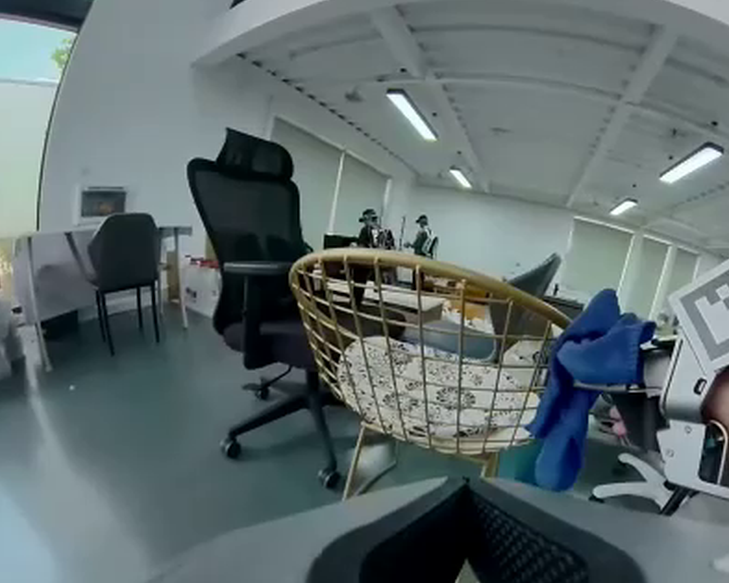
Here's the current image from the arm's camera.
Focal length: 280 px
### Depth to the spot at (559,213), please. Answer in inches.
177.0 in

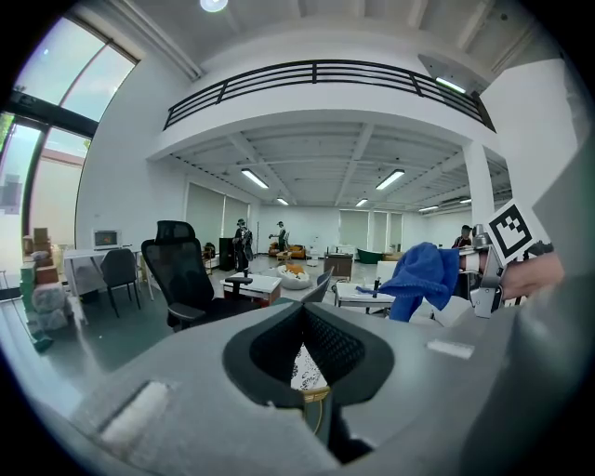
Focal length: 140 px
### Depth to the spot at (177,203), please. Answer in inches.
103.6 in

